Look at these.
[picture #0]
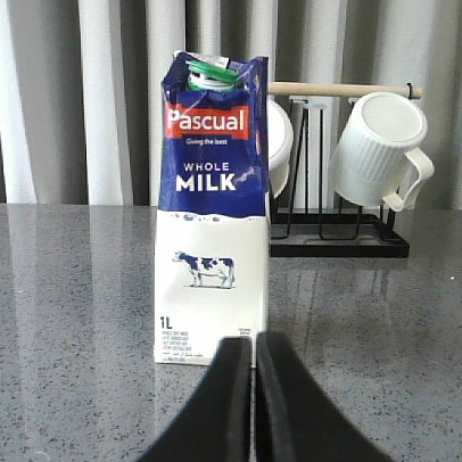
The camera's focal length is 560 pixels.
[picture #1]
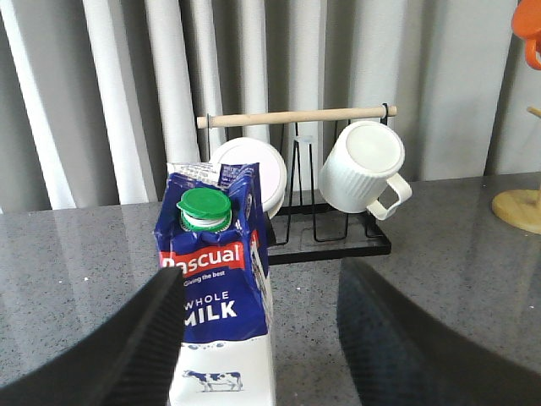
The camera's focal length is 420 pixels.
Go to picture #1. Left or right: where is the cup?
right
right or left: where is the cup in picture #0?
right
